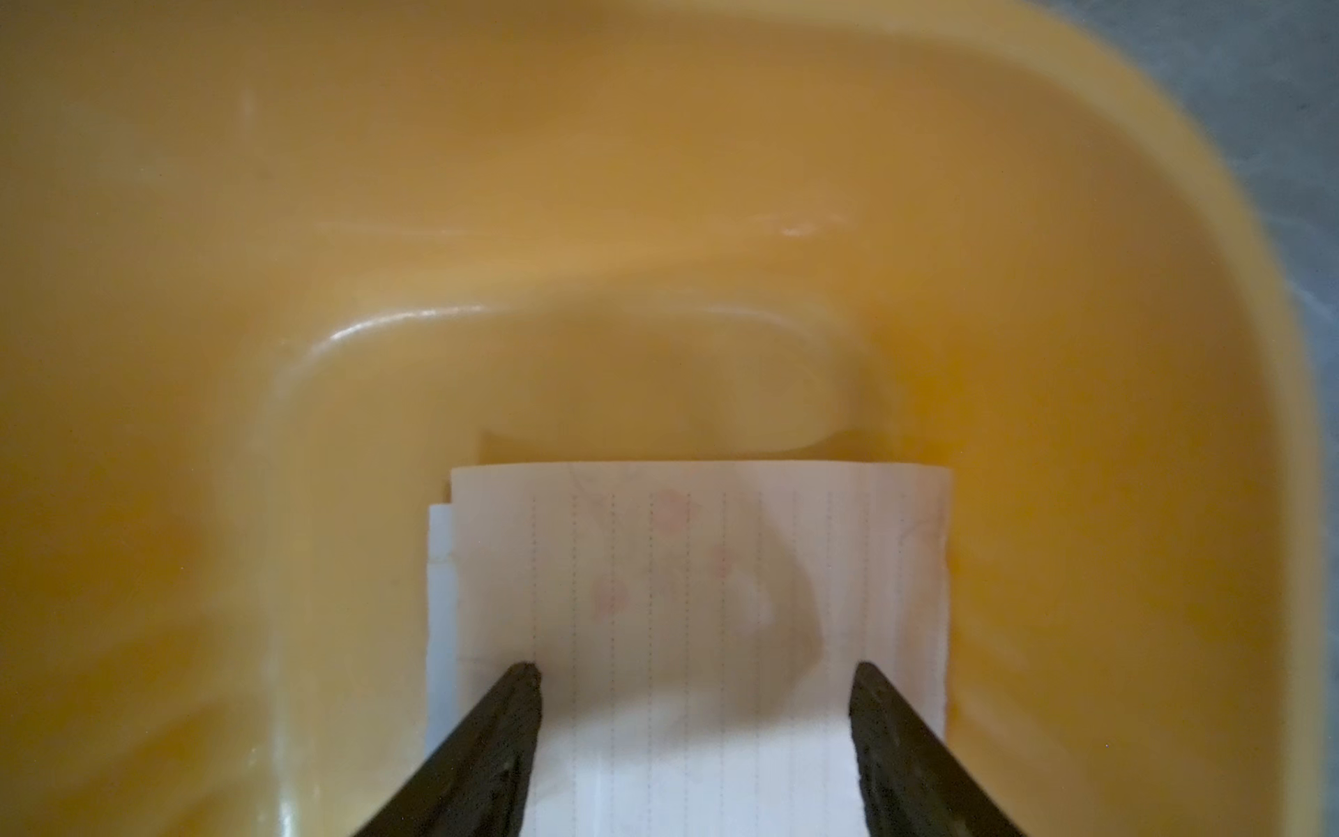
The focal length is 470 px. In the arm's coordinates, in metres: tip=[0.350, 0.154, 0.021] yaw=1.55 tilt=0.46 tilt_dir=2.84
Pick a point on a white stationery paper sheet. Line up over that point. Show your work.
White stationery paper sheet: at (694, 591)
Spot straight below the gripper: (683, 671)
Gap right in the image ~ 0.003 m
Gap up in the image ~ 0.017 m
Image right, in the arm's axes = (cos(yaw), sin(yaw)) = (cos(1.55), sin(1.55)) = (0.021, 1.000)
Image up, in the arm's axes = (-sin(yaw), cos(yaw)) = (-1.000, 0.021)
Move = gap right * image right + gap up * image up = 0.003 * (0.021, 1.000) + 0.017 * (-1.000, 0.021) = (-0.017, 0.003) m
Goal = tip + move = (0.350, 0.154) + (-0.017, 0.003) = (0.333, 0.157) m
Distance to move = sqrt((-0.017)**2 + 0.003**2) = 0.017 m
Lined up before the move (within 0.02 m)? 0.017 < 0.02, so yes
